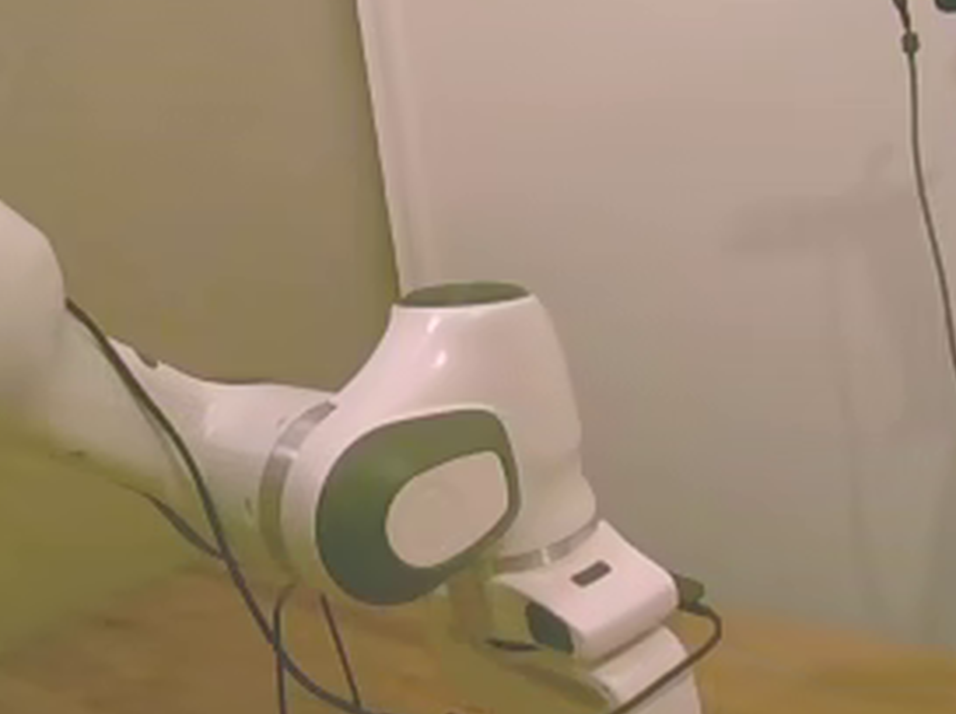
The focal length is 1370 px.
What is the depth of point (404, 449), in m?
0.61
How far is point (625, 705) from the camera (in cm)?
65.6
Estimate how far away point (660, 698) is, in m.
0.66
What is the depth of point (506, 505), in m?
0.64
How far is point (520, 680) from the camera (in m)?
0.74
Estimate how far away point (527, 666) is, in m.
0.74
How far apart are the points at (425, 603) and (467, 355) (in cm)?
21.2
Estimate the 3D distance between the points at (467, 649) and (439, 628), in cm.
2.7
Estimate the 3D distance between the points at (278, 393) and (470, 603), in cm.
14.5
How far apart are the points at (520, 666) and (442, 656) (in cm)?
8.2
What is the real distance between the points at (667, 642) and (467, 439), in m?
0.15
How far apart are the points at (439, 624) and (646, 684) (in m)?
0.17
